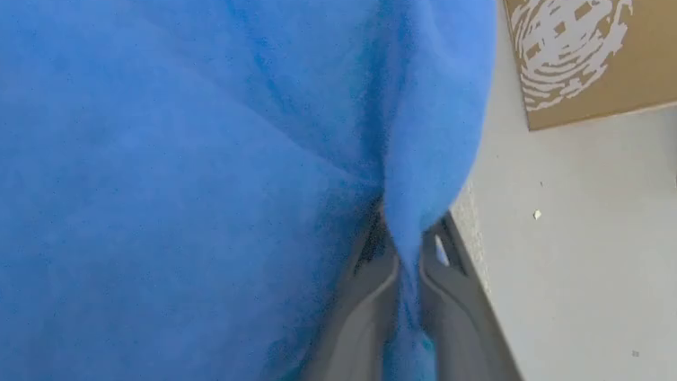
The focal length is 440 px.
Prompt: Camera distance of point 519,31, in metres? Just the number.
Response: 0.624

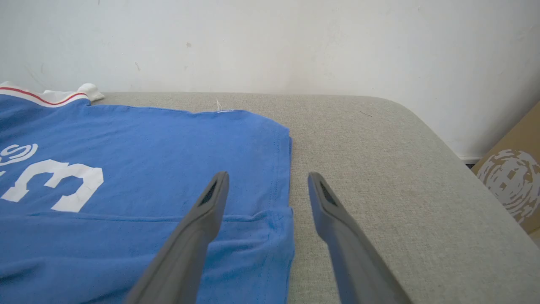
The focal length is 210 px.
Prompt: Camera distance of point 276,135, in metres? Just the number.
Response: 0.270

